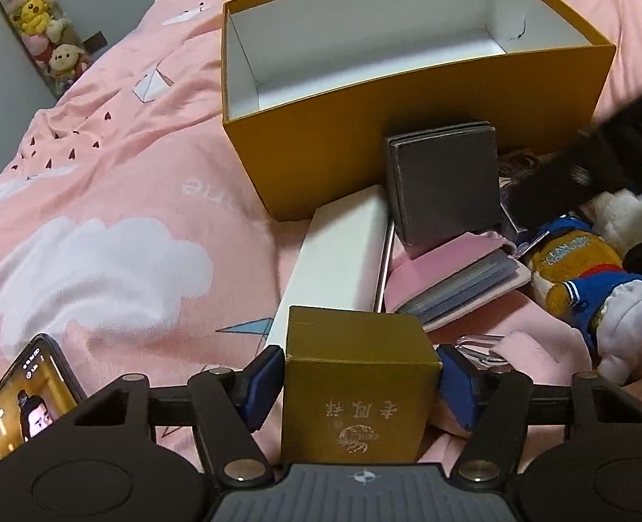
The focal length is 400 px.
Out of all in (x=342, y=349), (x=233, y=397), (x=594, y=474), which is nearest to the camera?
(x=594, y=474)

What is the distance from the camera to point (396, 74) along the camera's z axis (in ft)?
0.74

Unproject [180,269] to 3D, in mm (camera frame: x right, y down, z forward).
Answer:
(-81, 5, 219)

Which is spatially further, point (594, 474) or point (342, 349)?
point (342, 349)

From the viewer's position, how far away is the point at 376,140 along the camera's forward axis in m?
0.27

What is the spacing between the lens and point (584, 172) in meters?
0.10

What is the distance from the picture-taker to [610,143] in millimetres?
81

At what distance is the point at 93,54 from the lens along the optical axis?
67.30 inches

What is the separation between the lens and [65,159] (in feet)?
1.47

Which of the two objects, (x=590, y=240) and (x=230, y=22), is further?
(x=230, y=22)

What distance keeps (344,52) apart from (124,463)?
18.26 inches

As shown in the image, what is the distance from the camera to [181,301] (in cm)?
20.6

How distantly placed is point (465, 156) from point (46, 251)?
0.926 feet

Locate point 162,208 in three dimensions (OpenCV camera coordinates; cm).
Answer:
(-10.6, -3.4, 24.8)

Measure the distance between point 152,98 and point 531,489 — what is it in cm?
50.6

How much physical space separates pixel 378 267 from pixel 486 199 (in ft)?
0.30

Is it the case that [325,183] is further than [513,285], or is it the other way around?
[325,183]

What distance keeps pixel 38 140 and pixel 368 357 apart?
0.60 meters

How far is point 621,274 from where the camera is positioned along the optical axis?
16.2cm

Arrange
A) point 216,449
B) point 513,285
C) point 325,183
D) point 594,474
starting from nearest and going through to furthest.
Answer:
point 594,474 < point 216,449 < point 513,285 < point 325,183

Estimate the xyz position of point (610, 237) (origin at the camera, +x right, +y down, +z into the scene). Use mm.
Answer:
(181, -15, 203)

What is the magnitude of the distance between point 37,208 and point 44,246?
4.59 inches

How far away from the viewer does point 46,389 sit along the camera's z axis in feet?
0.50
